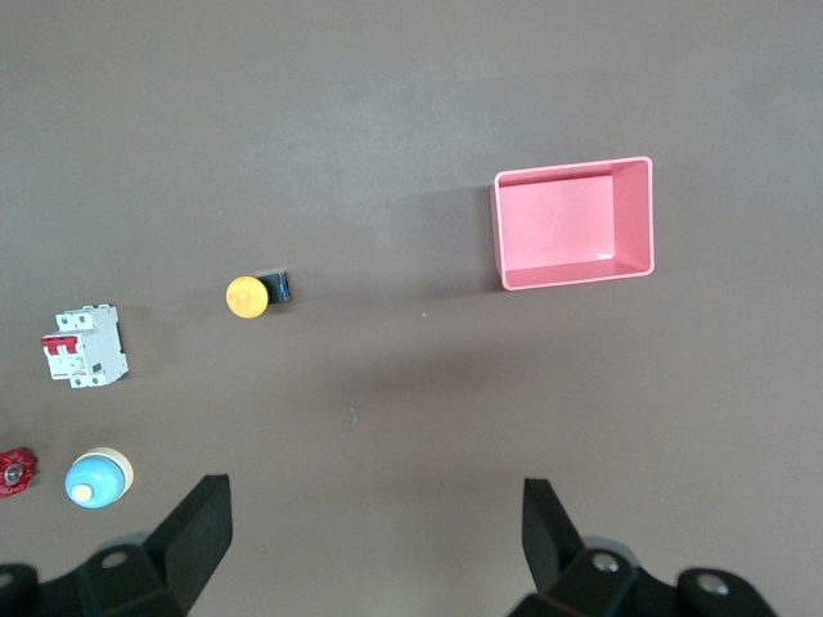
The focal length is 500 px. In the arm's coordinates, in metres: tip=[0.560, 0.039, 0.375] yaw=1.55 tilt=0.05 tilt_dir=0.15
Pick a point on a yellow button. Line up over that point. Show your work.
Yellow button: at (247, 295)
Spot straight below the gripper: (398, 309)
Gap right in the picture ≈ -0.135 m
Gap up in the picture ≈ 0.029 m
Picture right, in the arm's axes = (cos(yaw), sin(yaw)) = (cos(1.55), sin(1.55)) = (0.021, 1.000)
Picture up, in the arm's axes = (-sin(yaw), cos(yaw)) = (-1.000, 0.021)
Move = gap right × picture right + gap up × picture up = -0.135 × (0.021, 1.000) + 0.029 × (-1.000, 0.021) = (-0.032, -0.134) m
Target = tip + move = (0.560, 0.039) + (-0.032, -0.134) = (0.528, -0.095) m
Length of the move = √((-0.032)² + (-0.134)²) = 0.138 m
Already lined up (within 0.02 m)? 0.138 ≥ 0.02, so no
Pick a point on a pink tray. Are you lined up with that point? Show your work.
Pink tray: at (572, 224)
Spot straight below the gripper: (398, 309)
Gap right in the picture ≈ 0.185 m
Gap up in the picture ≈ 0.088 m
Picture right, in the arm's axes = (cos(yaw), sin(yaw)) = (cos(1.55), sin(1.55)) = (0.021, 1.000)
Picture up, in the arm's axes = (-sin(yaw), cos(yaw)) = (-1.000, 0.021)
Move = gap right × picture right + gap up × picture up = 0.185 × (0.021, 1.000) + 0.088 × (-1.000, 0.021) = (-0.084, 0.187) m
Target = tip + move = (0.560, 0.039) + (-0.084, 0.187) = (0.476, 0.226) m
Length of the move = √((-0.084)² + 0.187²) = 0.205 m
Lined up (within 0.02 m)? 0.205 ≥ 0.02, so no
